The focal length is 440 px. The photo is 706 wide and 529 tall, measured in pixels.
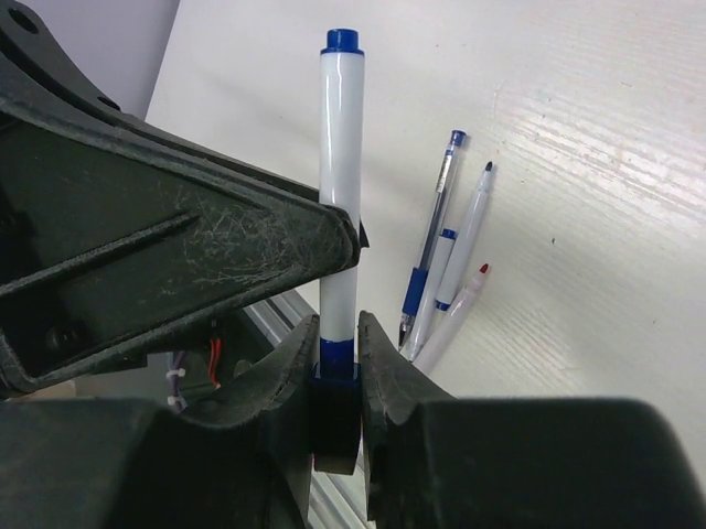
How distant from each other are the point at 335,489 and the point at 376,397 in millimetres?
269

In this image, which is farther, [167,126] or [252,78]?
[167,126]

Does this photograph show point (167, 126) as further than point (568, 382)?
Yes

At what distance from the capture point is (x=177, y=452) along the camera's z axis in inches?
1.48

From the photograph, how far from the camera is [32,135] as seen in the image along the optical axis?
3.80 inches

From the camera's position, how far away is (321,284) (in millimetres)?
109

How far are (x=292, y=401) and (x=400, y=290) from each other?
0.202 m

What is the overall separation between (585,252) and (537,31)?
0.387ft

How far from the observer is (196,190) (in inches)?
3.82

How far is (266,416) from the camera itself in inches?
2.56

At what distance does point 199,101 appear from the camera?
459 millimetres

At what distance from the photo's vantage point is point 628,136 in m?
0.195

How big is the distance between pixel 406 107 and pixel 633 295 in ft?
0.560

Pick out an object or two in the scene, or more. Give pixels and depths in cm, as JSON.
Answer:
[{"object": "blue end plug", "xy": [341, 41], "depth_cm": 9.0}, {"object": "white pen barrel", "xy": [339, 143], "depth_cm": 9.5}, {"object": "blue cap", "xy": [334, 365], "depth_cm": 11.0}]

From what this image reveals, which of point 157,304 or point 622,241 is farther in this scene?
point 622,241

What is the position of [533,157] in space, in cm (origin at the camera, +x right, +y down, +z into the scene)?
(9.2, -5.7, 22.3)

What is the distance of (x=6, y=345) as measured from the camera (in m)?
0.098

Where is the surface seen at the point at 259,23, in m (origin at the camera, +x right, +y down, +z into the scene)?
(-0.086, -0.221, 0.390)
